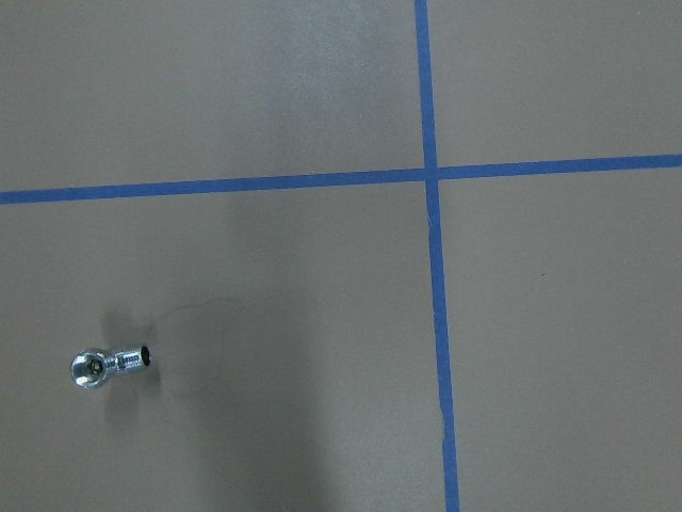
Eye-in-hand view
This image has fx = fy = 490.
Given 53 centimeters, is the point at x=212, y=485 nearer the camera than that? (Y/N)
Y
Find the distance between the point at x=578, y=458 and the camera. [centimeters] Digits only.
38.1
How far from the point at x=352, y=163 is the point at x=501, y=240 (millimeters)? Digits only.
135
